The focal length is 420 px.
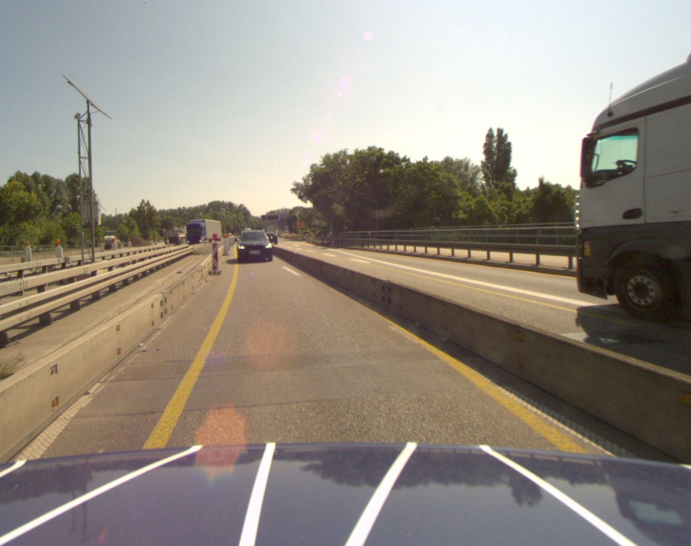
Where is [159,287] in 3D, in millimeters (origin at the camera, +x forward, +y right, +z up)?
(12122, -5766, -460)

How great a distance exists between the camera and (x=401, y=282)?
12136 millimetres

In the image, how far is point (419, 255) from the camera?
2143 cm

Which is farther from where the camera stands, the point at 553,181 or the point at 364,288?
the point at 553,181

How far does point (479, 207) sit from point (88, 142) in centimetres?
3142

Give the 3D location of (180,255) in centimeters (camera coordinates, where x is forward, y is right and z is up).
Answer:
(2143, -904, 94)

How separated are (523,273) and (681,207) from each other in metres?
7.48

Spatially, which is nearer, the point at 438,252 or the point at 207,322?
the point at 207,322

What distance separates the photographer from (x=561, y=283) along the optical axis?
11373mm

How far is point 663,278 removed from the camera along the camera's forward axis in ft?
21.5

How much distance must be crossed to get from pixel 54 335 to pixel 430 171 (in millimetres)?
38187

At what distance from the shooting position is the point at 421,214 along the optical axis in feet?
117

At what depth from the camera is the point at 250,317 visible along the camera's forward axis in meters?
7.93

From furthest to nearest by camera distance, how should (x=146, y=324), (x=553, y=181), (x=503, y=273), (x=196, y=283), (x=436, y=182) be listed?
(x=553, y=181), (x=436, y=182), (x=503, y=273), (x=196, y=283), (x=146, y=324)

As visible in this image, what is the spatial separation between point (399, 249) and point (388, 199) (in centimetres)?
1436

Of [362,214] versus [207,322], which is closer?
[207,322]

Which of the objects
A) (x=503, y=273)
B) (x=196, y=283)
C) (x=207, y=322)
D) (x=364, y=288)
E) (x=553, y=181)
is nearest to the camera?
(x=207, y=322)

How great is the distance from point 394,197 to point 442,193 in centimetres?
407

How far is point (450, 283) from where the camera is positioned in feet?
38.9

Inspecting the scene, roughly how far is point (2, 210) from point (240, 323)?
159ft

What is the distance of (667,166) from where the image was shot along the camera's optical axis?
619cm

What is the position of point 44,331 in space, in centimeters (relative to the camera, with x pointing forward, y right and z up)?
(614, -492, -99)

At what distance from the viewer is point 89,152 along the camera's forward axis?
11773mm
